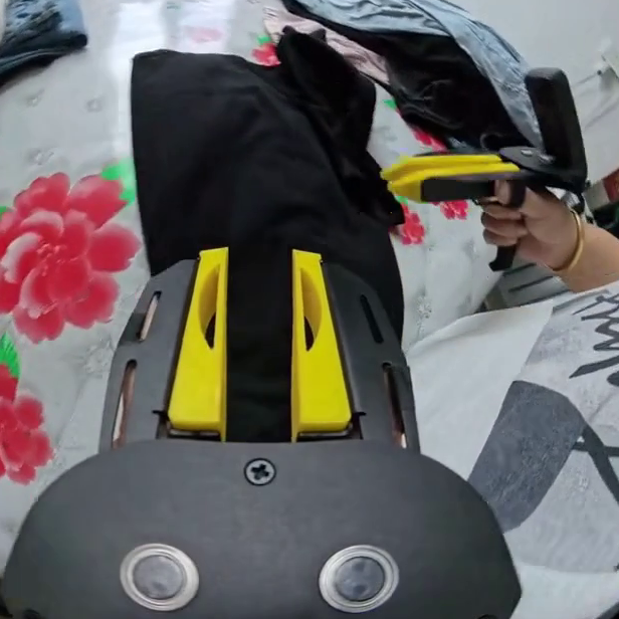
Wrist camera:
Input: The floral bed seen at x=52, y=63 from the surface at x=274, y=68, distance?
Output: 412 millimeters
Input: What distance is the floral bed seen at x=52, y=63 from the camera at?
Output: 216 millimeters
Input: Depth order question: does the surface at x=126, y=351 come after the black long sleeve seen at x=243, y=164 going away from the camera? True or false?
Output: false
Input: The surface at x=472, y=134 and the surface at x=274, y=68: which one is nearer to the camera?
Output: the surface at x=274, y=68
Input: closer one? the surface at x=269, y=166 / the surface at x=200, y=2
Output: the surface at x=269, y=166
